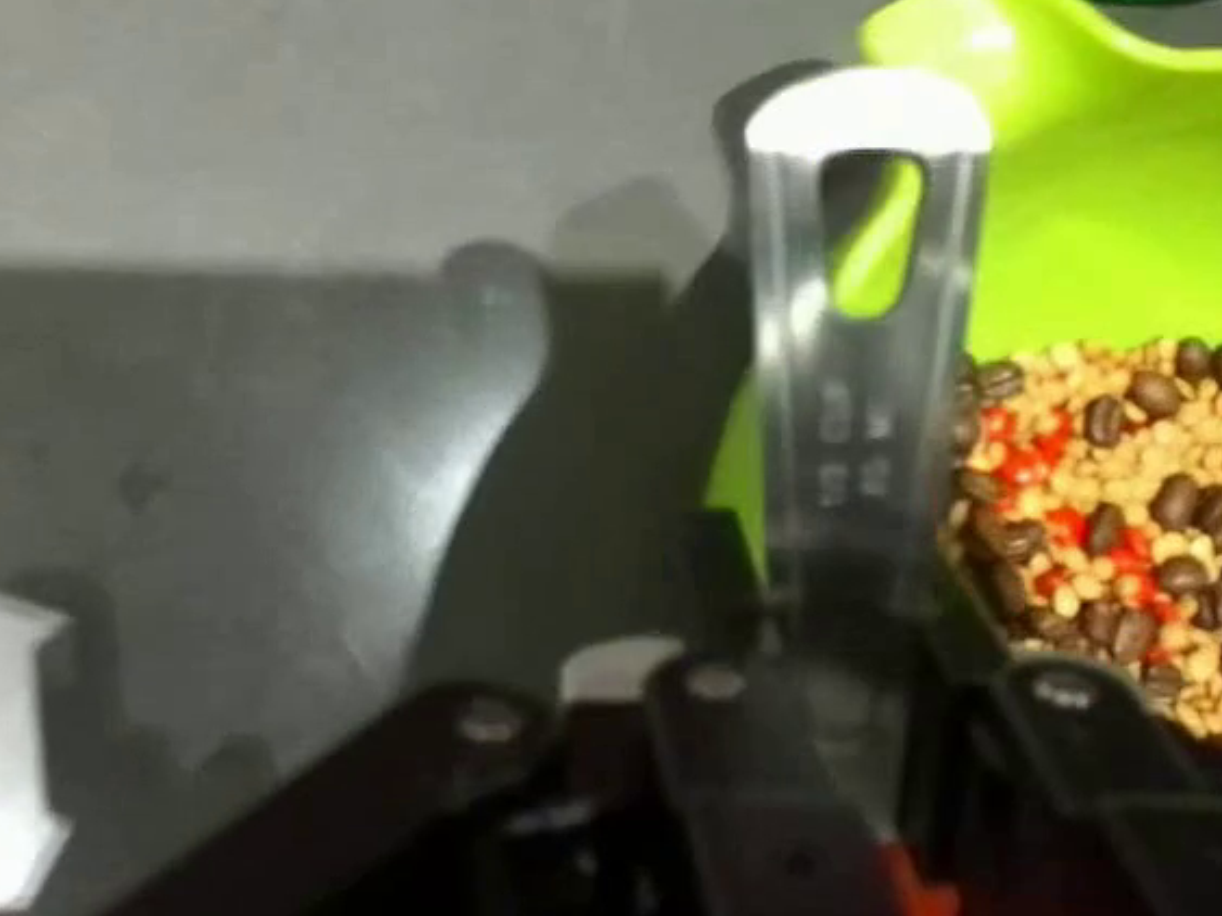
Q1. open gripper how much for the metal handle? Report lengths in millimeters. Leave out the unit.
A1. 18

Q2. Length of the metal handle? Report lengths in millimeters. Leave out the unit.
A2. 49

